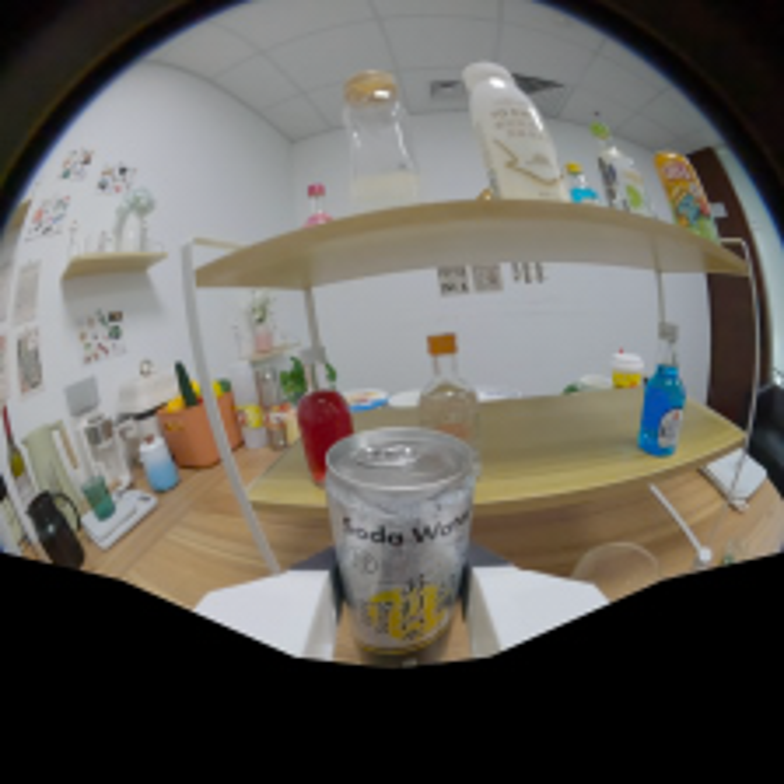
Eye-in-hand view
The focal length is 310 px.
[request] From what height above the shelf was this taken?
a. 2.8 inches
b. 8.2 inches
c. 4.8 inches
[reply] c.
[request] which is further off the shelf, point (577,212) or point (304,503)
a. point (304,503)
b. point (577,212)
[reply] b.
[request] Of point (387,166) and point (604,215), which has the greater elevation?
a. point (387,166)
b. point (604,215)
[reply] a.
